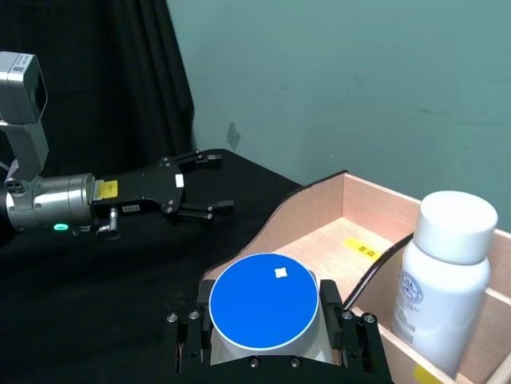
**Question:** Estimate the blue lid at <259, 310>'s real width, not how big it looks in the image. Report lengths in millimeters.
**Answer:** 46 mm

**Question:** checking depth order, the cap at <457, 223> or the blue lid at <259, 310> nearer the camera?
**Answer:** the blue lid

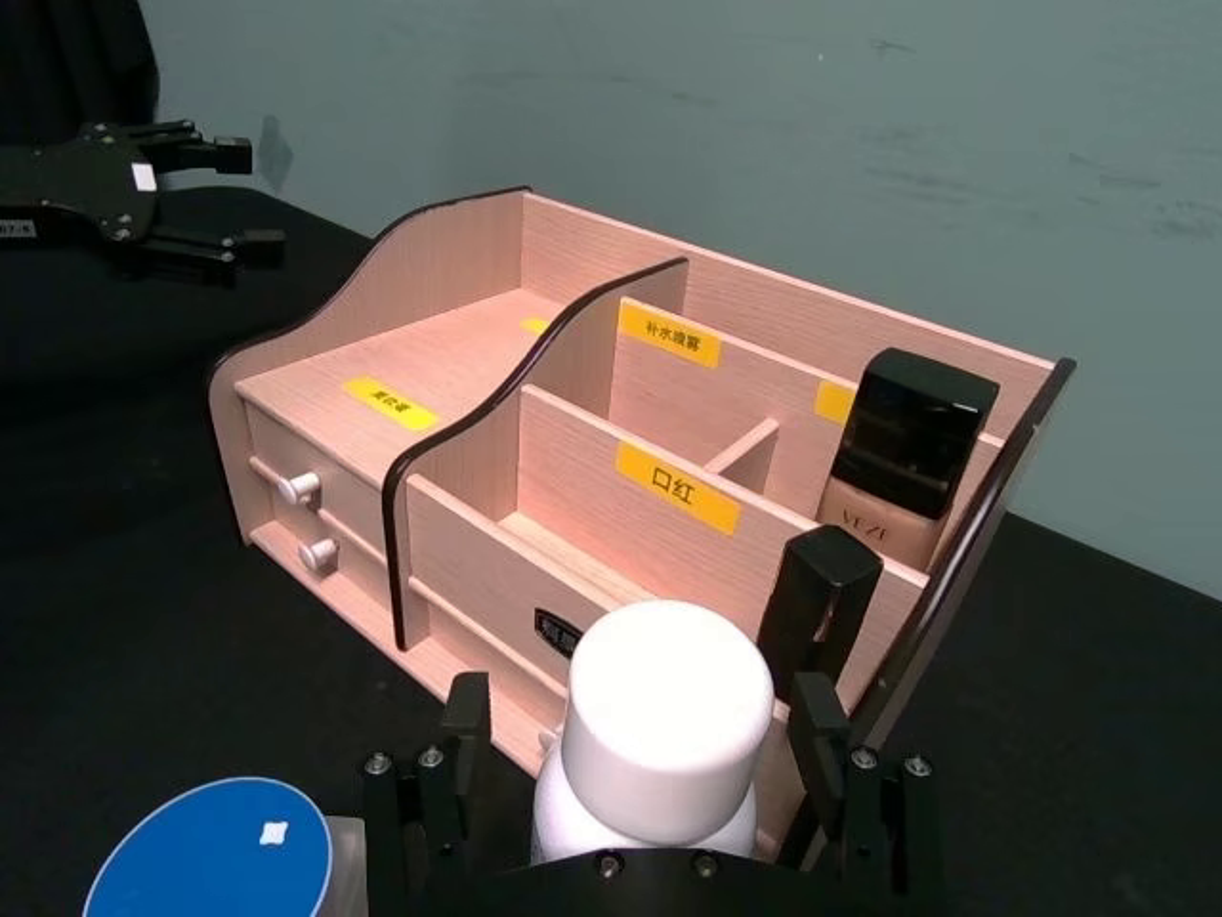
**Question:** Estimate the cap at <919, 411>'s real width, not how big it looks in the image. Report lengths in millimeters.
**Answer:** 35 mm

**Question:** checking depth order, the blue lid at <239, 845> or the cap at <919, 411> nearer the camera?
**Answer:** the blue lid

